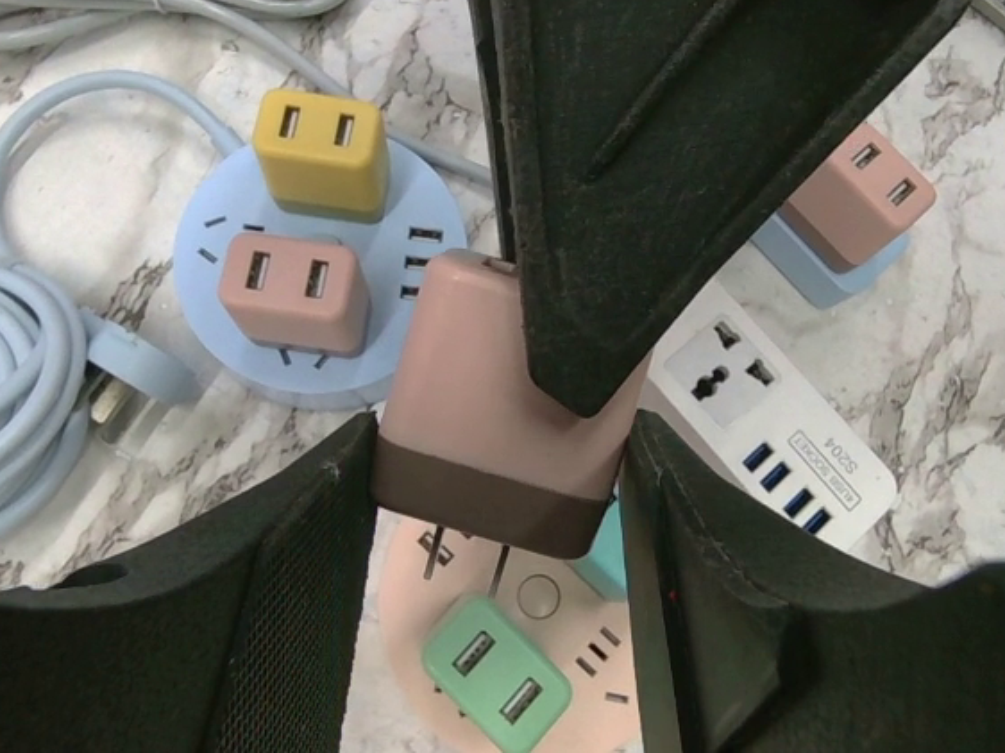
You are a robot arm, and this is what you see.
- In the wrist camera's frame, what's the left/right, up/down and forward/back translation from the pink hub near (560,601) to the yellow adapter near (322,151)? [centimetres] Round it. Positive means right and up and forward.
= [-8, 15, -1]
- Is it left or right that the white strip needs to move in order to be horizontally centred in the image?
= left
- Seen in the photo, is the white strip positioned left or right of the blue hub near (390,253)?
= right
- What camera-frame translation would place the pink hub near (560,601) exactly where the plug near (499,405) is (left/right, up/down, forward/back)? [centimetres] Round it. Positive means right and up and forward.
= [-1, 8, -14]
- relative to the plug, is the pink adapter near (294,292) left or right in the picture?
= left
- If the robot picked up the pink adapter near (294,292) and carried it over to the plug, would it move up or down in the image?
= down
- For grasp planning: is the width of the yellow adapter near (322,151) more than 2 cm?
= yes
